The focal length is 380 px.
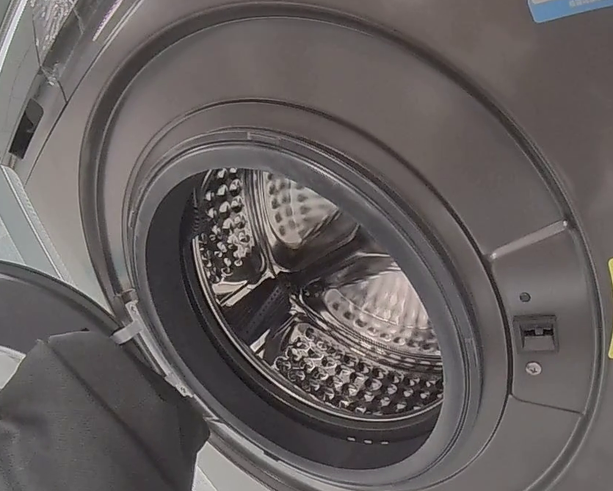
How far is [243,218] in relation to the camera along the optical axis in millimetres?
628

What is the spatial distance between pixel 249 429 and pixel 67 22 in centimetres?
40.1

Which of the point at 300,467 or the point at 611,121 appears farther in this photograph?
the point at 300,467

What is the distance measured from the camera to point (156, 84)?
9.56 inches

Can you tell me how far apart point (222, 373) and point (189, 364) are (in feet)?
0.144

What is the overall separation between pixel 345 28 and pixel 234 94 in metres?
0.079

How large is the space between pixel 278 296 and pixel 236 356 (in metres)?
0.189

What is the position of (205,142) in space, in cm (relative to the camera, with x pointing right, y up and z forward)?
(-6.2, 6.5, 23.6)

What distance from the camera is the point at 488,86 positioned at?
14.3 cm

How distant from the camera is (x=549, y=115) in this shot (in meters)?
0.133

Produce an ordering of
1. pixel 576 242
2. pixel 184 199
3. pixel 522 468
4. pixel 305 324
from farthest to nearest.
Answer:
pixel 305 324
pixel 184 199
pixel 522 468
pixel 576 242

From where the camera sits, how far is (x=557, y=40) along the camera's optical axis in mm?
121

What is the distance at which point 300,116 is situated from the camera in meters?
0.203

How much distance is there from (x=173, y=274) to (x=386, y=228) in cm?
25.6

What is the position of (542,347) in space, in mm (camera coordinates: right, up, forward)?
(121, -47, 169)

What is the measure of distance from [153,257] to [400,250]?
9.33 inches

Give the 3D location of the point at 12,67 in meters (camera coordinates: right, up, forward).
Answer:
(-0.285, 0.192, 0.317)

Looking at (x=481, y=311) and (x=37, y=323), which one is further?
(x=37, y=323)

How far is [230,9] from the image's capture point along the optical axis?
18.8cm

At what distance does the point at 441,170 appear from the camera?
173 millimetres

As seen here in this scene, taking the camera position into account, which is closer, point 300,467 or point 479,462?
point 479,462

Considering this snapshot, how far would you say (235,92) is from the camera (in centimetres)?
21.7

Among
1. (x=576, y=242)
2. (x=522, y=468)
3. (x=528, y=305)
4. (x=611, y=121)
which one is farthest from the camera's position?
(x=522, y=468)
